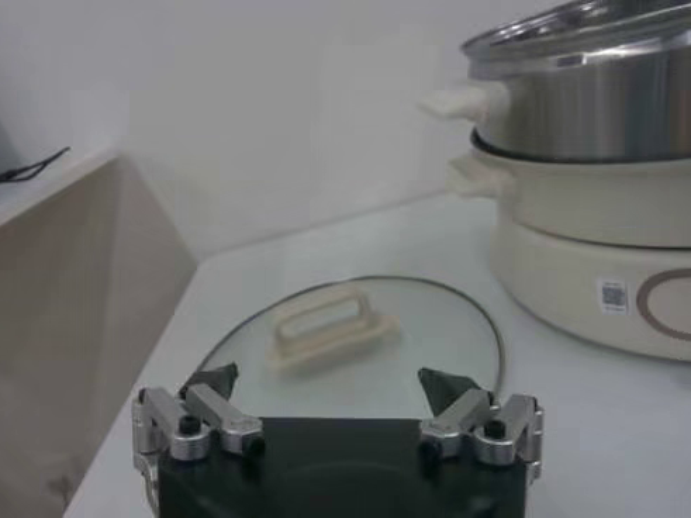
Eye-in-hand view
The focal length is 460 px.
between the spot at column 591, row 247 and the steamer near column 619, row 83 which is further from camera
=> the spot at column 591, row 247
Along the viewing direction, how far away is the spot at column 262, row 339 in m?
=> 0.475 meters
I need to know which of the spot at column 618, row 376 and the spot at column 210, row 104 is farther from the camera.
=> the spot at column 210, row 104
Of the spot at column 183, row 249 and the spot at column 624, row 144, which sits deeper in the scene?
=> the spot at column 183, row 249
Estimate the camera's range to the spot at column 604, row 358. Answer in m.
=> 0.347 meters
